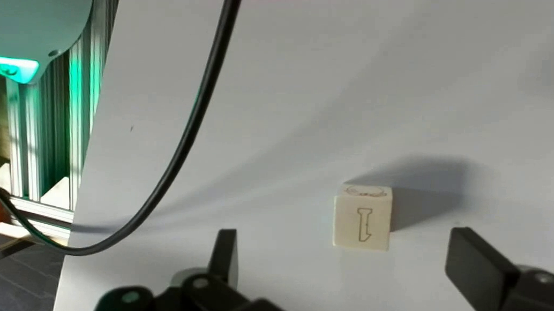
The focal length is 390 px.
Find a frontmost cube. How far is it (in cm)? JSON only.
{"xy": [362, 221], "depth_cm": 21.4}
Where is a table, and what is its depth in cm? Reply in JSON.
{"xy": [300, 59], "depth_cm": 23.0}
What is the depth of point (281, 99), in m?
0.240
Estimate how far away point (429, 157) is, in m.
0.227
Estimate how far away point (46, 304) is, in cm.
197.7
